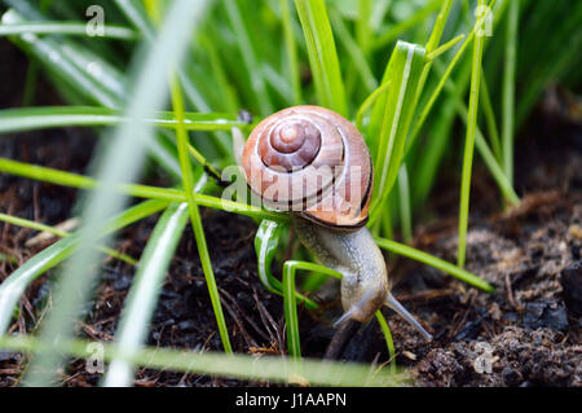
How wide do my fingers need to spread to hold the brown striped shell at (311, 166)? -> 0.9 inches
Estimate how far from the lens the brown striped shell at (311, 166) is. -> 4.5 inches
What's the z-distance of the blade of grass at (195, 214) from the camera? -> 4.0 inches
